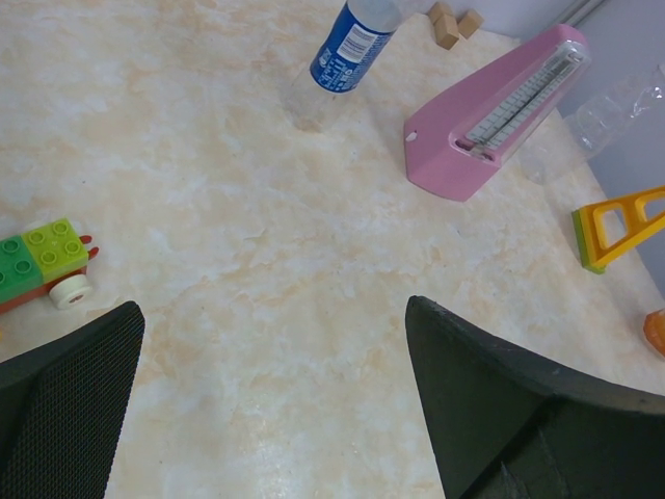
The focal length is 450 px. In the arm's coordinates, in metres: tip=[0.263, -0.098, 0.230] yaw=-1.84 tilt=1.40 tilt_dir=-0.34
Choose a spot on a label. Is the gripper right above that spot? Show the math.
Label: pixel (351, 47)
Where the gripper would land: (159, 412)
Error right in the image ≈ 0.111 m
Error up in the image ≈ 0.304 m
Image right, in the arm's axes = (cos(yaw), sin(yaw)) = (cos(-1.84), sin(-1.84)) = (-0.266, -0.964)
Image up, in the arm's axes = (-sin(yaw), cos(yaw)) = (0.964, -0.266)
Move = error right × image right + error up × image up = 0.111 × (-0.266, -0.964) + 0.304 × (0.964, -0.266) = (0.264, -0.188) m
Goal = tip + move = (0.263, -0.098) + (0.264, -0.188) = (0.527, -0.286) m
Distance to move = √(0.264² + (-0.188)²) = 0.324 m
Lined up (within 0.02 m)? 0.324 ≥ 0.02, so no
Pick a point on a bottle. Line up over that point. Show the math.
Bottle: pixel (370, 20)
Where the gripper would land: (159, 412)
Error right in the image ≈ 0.113 m
Error up in the image ≈ 0.305 m
Image right, in the arm's axes = (cos(yaw), sin(yaw)) = (cos(-1.84), sin(-1.84)) = (-0.266, -0.964)
Image up, in the arm's axes = (-sin(yaw), cos(yaw)) = (0.964, -0.266)
Move = error right × image right + error up × image up = 0.113 × (-0.266, -0.964) + 0.305 × (0.964, -0.266) = (0.264, -0.190) m
Goal = tip + move = (0.263, -0.098) + (0.264, -0.190) = (0.527, -0.288) m
Distance to move = √(0.264² + (-0.190)²) = 0.325 m
Already lined up (within 0.02 m)? 0.325 ≥ 0.02, so no
